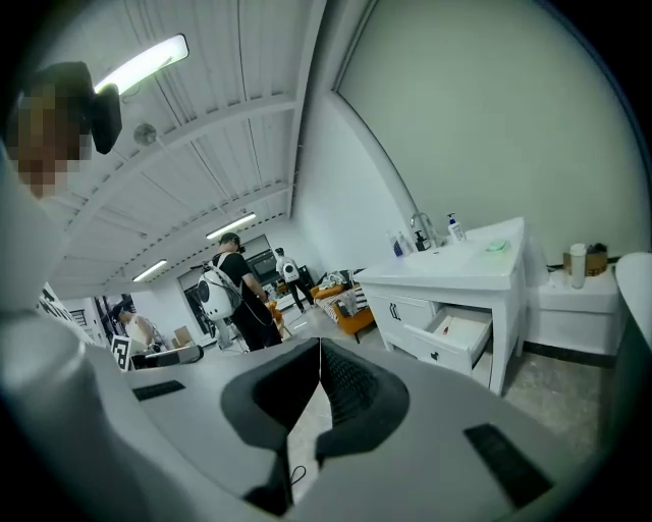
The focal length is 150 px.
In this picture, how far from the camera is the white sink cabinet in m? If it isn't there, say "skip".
0.51 m
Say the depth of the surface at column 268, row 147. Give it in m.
1.87 m
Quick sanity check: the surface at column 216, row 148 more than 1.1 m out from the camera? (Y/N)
Y
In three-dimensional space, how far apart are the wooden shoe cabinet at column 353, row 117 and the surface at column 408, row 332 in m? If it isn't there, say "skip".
skip
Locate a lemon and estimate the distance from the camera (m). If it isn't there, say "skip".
skip
